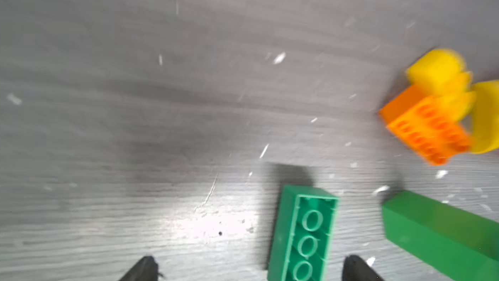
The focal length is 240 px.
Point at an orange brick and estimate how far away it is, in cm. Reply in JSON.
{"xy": [420, 124], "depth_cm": 17.1}
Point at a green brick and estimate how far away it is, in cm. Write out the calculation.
Location: (304, 225)
Edge pixels: (273, 239), (328, 249)
Size in the image = sqrt((328 - 273)^2 + (249 - 239)^2) = 56 px
Real size ≈ 3.6 cm
Depth = focal length * real size / size in the image = 240 * 3.6 / 56 = 15.4 cm
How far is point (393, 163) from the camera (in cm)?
19.8
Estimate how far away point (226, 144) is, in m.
0.148
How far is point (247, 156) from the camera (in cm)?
15.3
